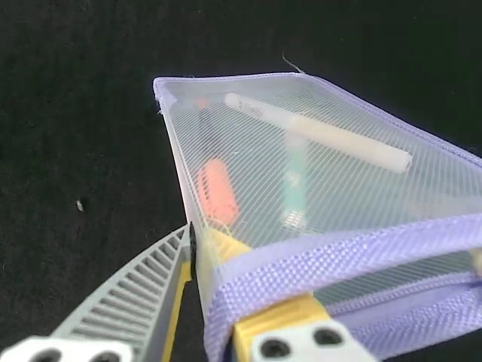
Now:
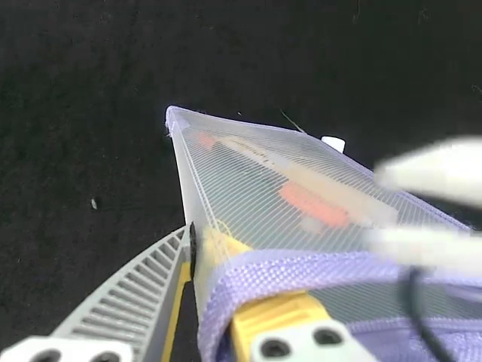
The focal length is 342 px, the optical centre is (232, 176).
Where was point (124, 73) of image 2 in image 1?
[107, 64]
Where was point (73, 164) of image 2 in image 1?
[56, 163]
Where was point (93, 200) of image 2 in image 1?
[78, 201]
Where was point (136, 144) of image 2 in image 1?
[123, 140]
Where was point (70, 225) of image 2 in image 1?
[56, 228]
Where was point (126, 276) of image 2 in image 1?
on the gripper
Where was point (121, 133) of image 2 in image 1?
[106, 129]
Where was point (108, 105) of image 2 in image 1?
[91, 100]
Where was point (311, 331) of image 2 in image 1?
on the gripper
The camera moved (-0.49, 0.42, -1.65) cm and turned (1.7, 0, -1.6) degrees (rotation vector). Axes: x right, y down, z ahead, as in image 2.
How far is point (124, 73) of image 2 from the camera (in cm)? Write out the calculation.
In image 1: (107, 64)
Lens distortion: small
Without the rotation = (107, 64) rotated by (-1.7, 0, 1.6) degrees = (111, 72)
Parallax in x = 111 - 124 = -13 px
Pixels from centre = 111 - 232 = -121 px
Depth = (focal length × move right - pixels from centre × move ahead) / parallax = (342 × (-0.49) - (-121) × (-1.65)) / (-13) = (-167.58 - 199.65) / (-13) = -367.23 / (-13) = 28.2 cm
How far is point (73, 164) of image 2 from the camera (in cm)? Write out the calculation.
In image 1: (56, 163)
Lens distortion: small
Without the rotation = (56, 163) rotated by (-1.7, 0, 1.6) degrees = (56, 168)
Parallax in x = 56 - 73 = -17 px
Pixels from centre = 56 - 232 = -176 px
Depth = (focal length × move right - pixels from centre × move ahead) / parallax = (342 × (-0.49) - (-176) × (-1.65)) / (-17) = (-167.58 - 290.4) / (-17) = -457.98 / (-17) = 26.9 cm
